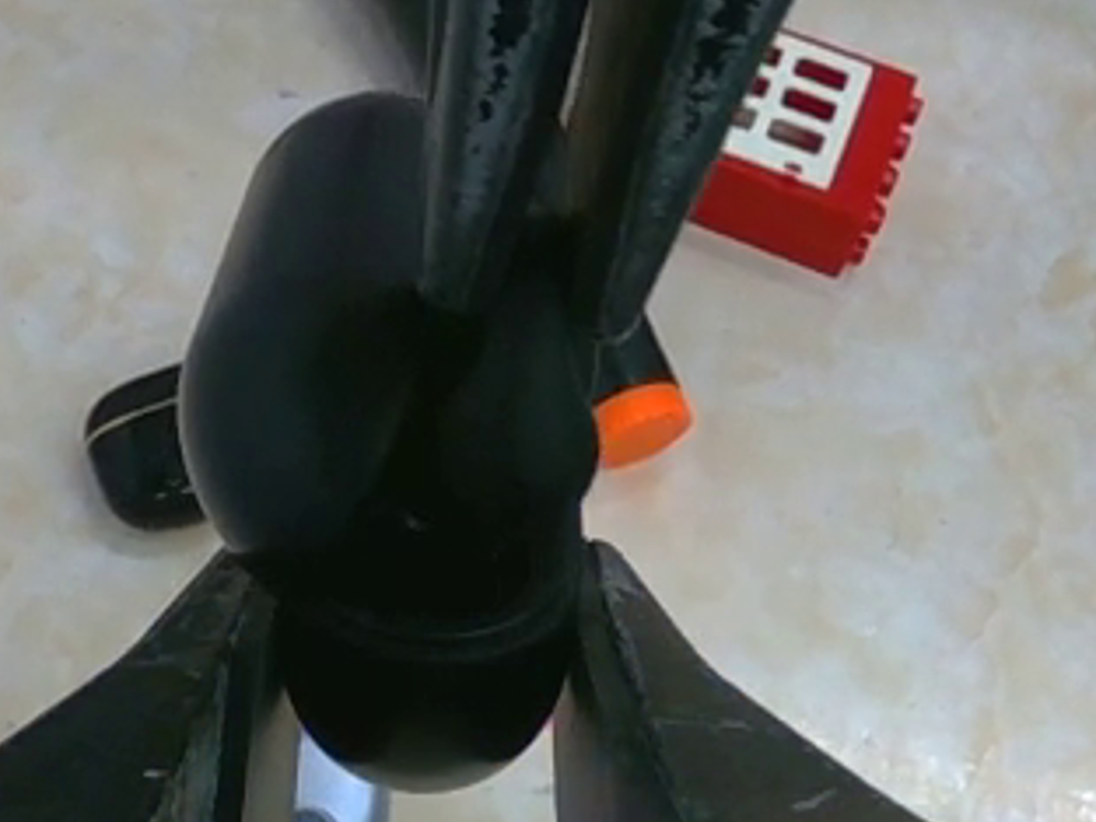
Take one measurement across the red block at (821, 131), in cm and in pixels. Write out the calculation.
Actual span ≈ 7.0 cm
Opposite edges: (772, 254), (853, 53)
Apparent span = sqrt((853 - 772)^2 + (254 - 53)^2) = 217 px
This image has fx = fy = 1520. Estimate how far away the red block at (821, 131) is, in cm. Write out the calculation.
Depth = focal length * actual span / apparent span = 1520 * 7.0 / 217 = 49.0 cm
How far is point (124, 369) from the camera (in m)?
0.45
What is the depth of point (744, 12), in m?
0.09
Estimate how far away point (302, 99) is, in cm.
50.1
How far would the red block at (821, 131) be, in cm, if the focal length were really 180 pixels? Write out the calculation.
Depth = focal length * actual span / apparent span = 180 * 7.0 / 217 = 5.8 cm
